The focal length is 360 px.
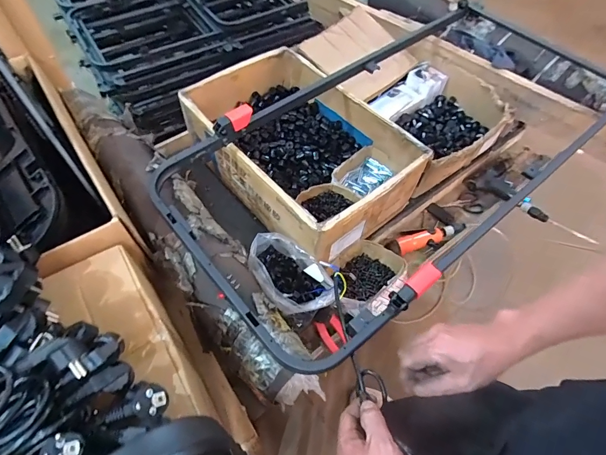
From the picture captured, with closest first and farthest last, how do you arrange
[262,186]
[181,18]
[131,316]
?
1. [131,316]
2. [262,186]
3. [181,18]

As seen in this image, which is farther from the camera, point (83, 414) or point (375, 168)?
point (375, 168)

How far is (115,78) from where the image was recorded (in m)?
1.410

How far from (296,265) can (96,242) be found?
0.393 meters

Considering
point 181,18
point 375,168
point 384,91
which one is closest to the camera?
point 375,168

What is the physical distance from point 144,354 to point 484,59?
1075 millimetres

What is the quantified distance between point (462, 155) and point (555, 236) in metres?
0.505

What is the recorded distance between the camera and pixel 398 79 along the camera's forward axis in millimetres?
1090

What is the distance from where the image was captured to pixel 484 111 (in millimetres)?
1043

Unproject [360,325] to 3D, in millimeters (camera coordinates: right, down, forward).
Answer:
(85, 147, 541)

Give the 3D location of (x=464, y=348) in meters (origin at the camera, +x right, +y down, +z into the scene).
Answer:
(0.201, 0.151, 0.455)

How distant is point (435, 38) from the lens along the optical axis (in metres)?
1.062

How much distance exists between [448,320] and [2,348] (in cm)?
143.3

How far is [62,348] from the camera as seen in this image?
37.6cm

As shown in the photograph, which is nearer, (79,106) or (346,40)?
(79,106)

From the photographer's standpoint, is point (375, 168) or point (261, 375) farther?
point (375, 168)

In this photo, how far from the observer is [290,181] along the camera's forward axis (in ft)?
3.100

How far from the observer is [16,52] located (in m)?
0.772

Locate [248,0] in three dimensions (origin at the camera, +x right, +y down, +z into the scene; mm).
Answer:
(-321, -1322, 2169)

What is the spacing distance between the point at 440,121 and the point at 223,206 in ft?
2.183

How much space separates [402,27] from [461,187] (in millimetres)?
530

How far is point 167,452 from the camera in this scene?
315 mm

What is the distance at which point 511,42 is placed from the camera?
3.328 feet
